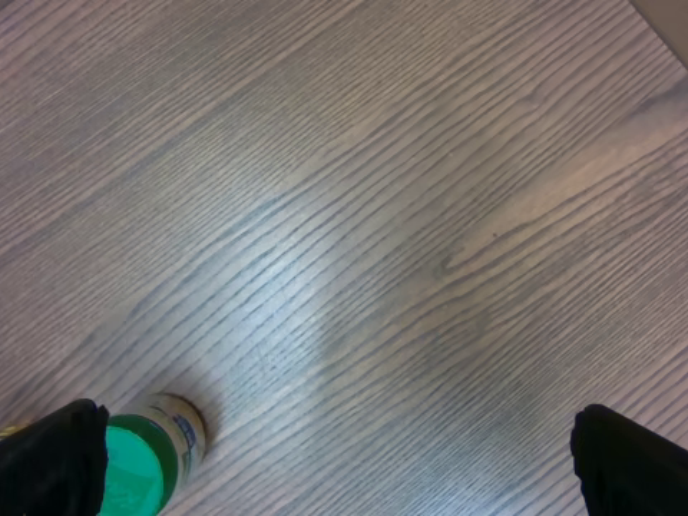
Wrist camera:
need to line the fingers up with the green cap near (141, 460), which way, left or right?
=> Left
Is the green-lidded jar near (156, 435) on the gripper's right or left side?
=> Left
How far in front of the end effector tip, along its axis, is the green cap near (141, 460)?
=> Around 11.8 cm
From the hand camera, give the green cap near (141, 460)'s vertical offset from the gripper centerline.
=> 14.4 cm down
